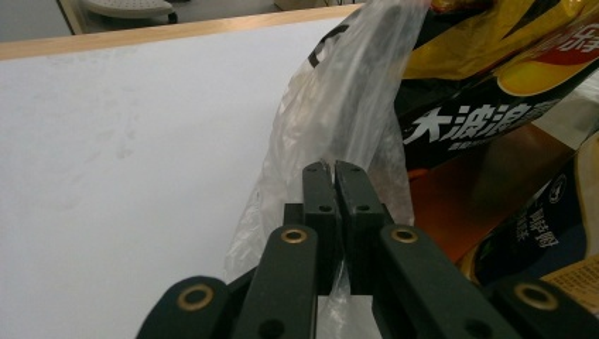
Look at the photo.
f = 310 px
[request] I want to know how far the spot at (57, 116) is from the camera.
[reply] about 265 millimeters
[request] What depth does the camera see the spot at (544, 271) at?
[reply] about 125 millimeters
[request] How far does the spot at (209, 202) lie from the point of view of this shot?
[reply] about 221 millimeters
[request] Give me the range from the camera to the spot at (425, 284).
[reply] about 57 millimeters
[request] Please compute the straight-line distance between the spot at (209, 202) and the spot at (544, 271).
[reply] about 193 millimeters
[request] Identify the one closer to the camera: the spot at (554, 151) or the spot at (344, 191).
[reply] the spot at (344, 191)
